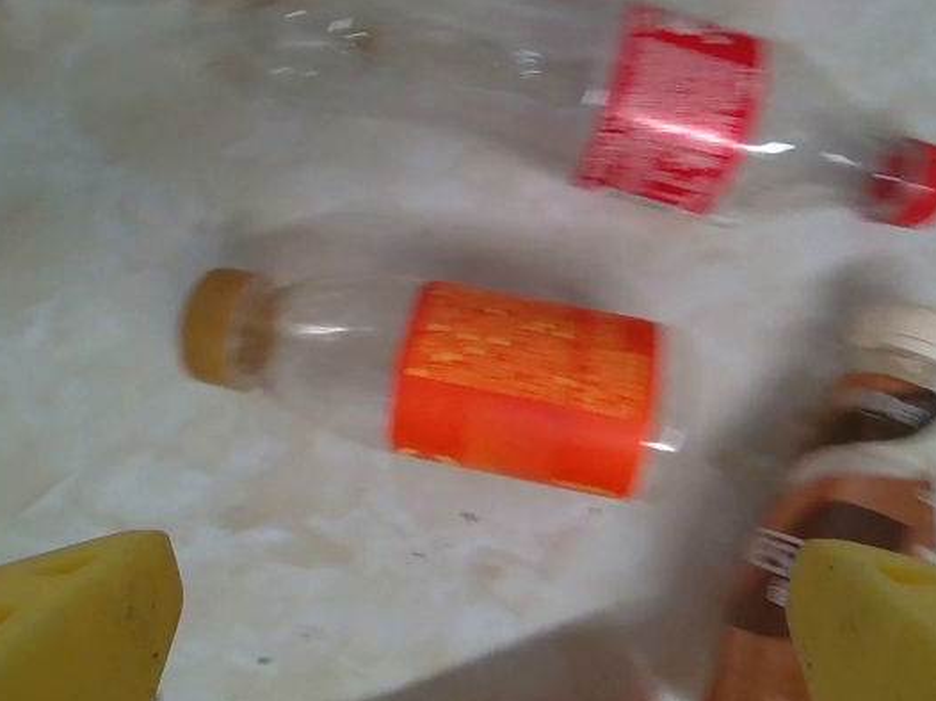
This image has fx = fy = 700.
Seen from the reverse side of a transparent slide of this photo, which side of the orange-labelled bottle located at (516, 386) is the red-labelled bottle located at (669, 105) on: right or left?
left
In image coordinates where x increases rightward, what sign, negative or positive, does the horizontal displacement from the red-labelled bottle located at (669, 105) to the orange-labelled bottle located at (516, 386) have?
negative
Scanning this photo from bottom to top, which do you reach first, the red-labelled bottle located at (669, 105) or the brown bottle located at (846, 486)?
the brown bottle
